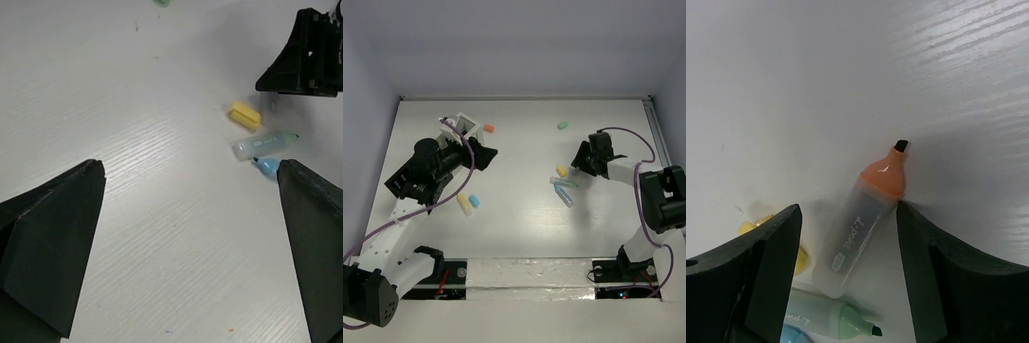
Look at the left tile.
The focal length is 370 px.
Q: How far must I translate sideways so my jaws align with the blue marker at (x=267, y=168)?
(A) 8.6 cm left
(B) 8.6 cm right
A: (B)
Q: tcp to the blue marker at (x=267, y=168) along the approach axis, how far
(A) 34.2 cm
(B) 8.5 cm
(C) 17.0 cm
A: (C)
